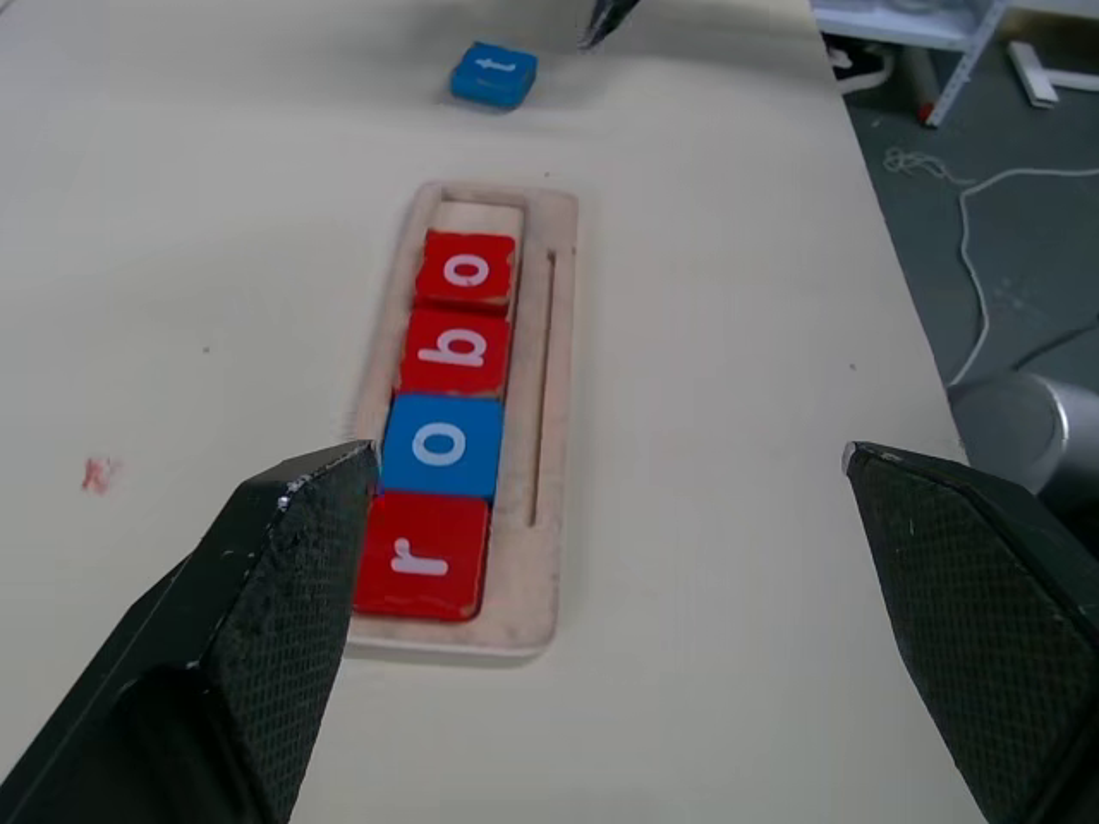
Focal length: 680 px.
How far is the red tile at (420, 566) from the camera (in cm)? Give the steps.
Real span ≈ 3.0 cm
Edges: (416, 616), (428, 495)
Span in pixels = sqrt((428 - 416)^2 + (616 - 495)^2) = 122 px
Distance from the camera = focal length * real span / span in pixels = 680 * 3.0 / 122 = 16.7 cm
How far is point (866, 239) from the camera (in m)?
0.261
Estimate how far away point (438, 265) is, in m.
0.218
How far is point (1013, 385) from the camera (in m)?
0.368
